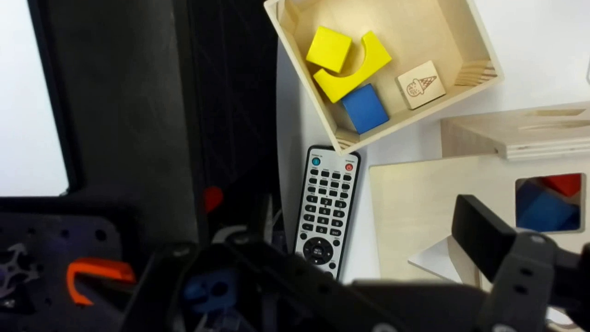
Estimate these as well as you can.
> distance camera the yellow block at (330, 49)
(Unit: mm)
The camera is 284 millimeters from the yellow block at (330, 49).
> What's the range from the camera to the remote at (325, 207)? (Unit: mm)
328 millimeters from the camera.
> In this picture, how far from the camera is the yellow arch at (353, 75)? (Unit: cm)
Looks like 28.9 centimeters.
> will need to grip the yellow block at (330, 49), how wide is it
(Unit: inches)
About 1.3 inches across.
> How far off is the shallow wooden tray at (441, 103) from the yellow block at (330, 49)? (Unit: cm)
10.0 centimeters
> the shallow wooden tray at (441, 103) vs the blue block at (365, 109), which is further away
I'd go with the blue block.
